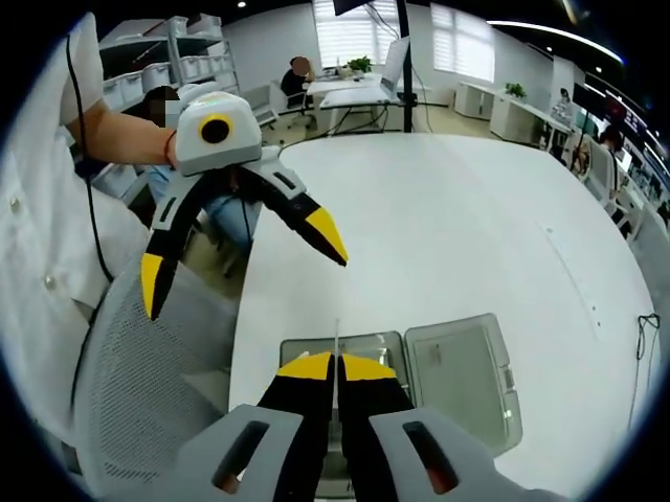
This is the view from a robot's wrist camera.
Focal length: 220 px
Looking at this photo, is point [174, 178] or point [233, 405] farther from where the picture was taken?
point [233, 405]

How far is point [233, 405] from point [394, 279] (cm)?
25.6

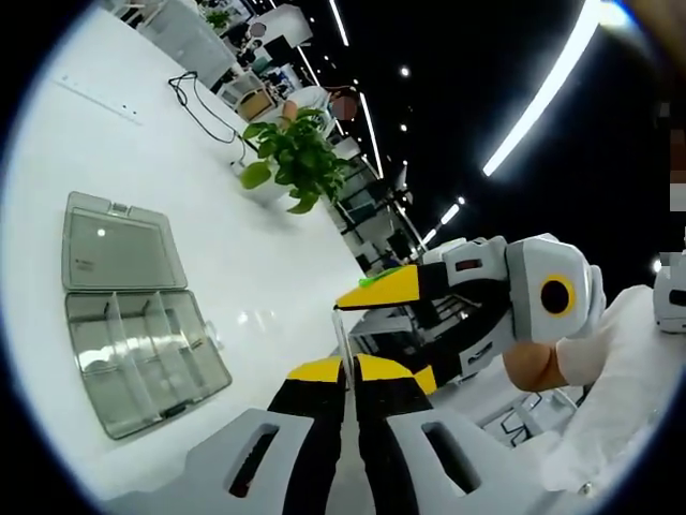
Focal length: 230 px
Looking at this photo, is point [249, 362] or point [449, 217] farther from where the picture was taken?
point [449, 217]

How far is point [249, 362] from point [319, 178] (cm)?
49.4

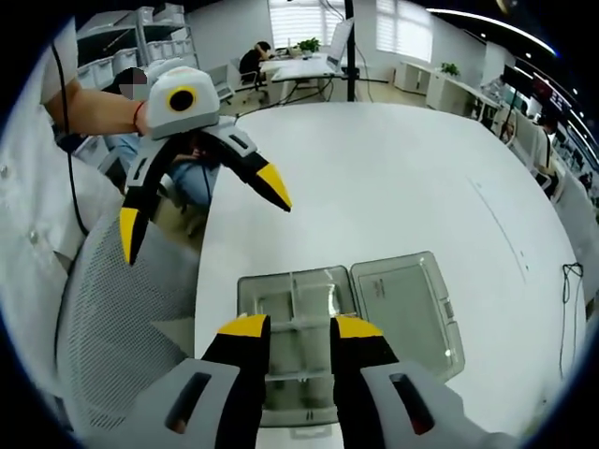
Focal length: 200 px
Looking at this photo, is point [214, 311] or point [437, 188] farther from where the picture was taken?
point [437, 188]

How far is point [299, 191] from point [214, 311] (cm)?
23.2

